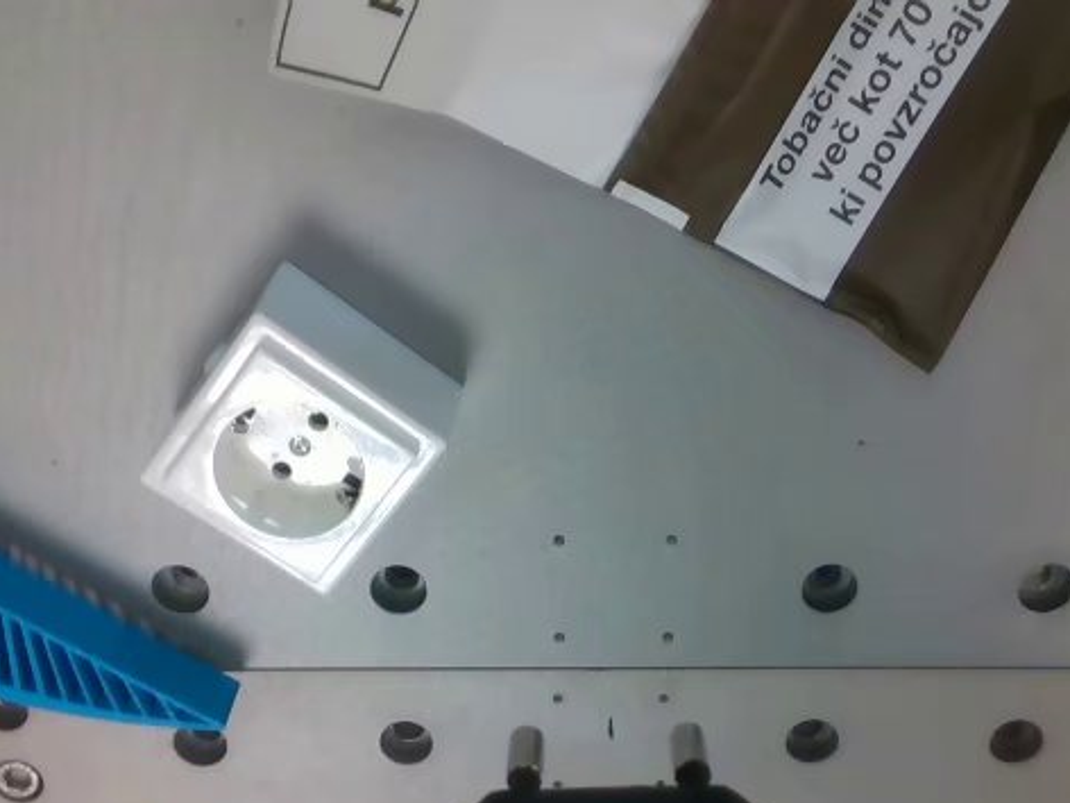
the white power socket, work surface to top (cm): 4.9
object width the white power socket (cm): 5.8
